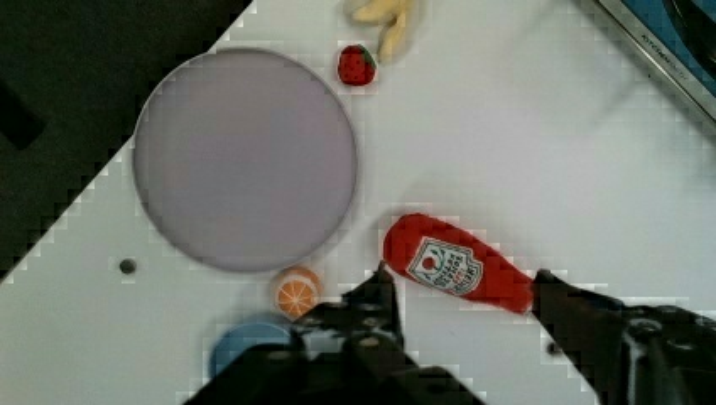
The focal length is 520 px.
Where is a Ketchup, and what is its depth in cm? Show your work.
Position in the image: (436, 255)
Opposite edges: (449, 293), (472, 235)
Apparent span = √((472 − 449)² + (293 − 235)²) = 62 px
Actual span ≈ 6.4 cm
Distance from the camera = focal length × actual span / apparent span = 520 × 6.4 / 62 = 53.7 cm
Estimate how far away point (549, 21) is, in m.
0.578
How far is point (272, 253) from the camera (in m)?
0.549
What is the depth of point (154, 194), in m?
0.535
